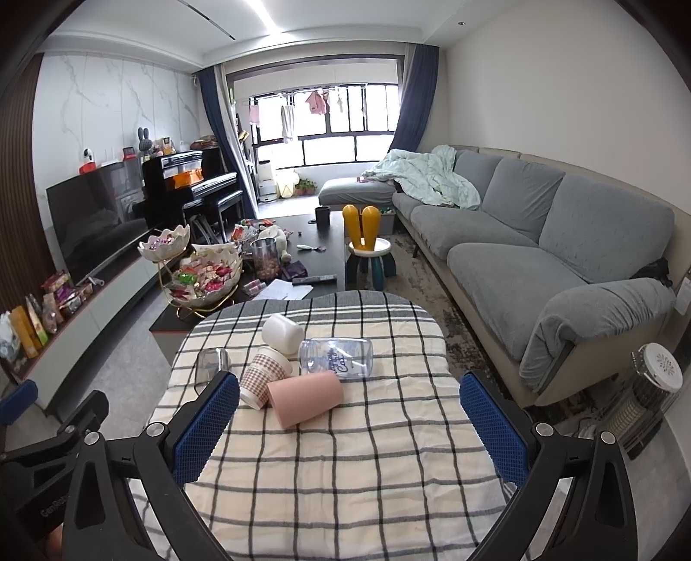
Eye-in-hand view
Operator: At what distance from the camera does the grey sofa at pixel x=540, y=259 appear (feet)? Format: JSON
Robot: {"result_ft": 3.3}
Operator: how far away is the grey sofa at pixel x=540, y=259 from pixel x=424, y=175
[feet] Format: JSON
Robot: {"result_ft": 5.2}
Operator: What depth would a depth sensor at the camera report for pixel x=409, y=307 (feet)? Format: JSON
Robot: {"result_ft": 2.0}
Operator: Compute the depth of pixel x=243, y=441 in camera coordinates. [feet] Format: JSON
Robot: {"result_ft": 1.1}
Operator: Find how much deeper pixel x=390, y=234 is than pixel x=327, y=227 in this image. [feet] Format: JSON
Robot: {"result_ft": 3.3}
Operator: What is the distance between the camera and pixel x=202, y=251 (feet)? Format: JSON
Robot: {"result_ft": 3.0}
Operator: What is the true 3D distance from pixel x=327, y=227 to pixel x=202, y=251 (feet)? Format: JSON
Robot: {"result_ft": 2.5}
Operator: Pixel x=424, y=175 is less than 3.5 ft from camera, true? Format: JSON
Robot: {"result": false}
